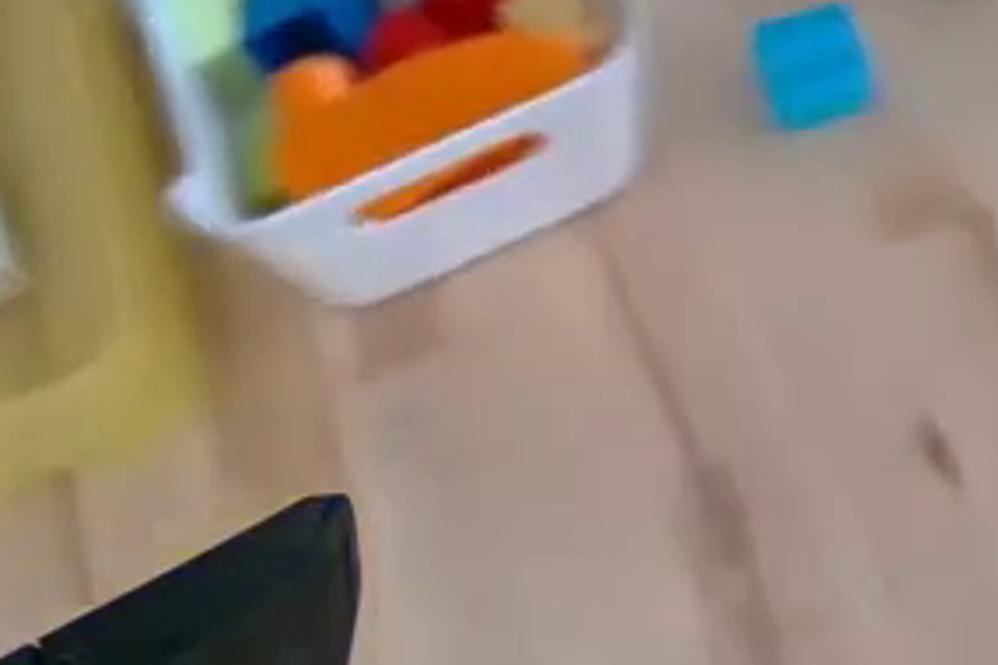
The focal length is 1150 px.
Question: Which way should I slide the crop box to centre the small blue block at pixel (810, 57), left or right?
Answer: Right.

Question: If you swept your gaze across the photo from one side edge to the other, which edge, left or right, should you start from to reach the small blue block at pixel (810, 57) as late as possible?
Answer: Left.

